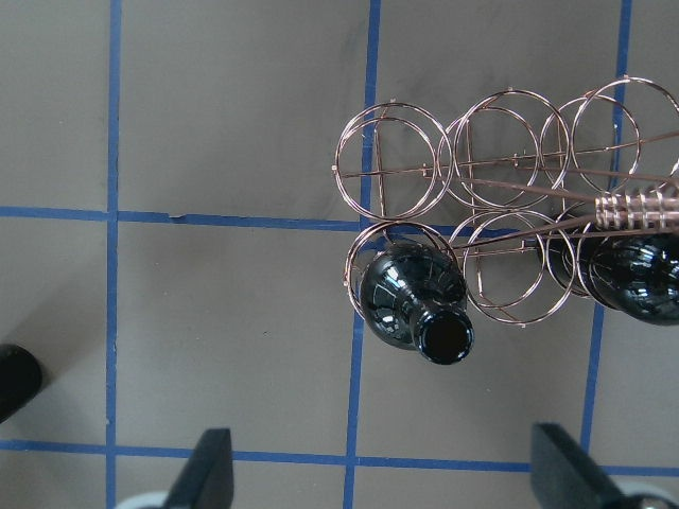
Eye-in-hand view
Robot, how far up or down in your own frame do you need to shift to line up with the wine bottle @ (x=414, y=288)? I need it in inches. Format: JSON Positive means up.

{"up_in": 1.0}

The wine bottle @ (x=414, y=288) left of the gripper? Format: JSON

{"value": false}

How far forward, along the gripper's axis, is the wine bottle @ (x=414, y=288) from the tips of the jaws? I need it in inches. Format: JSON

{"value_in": 5.7}

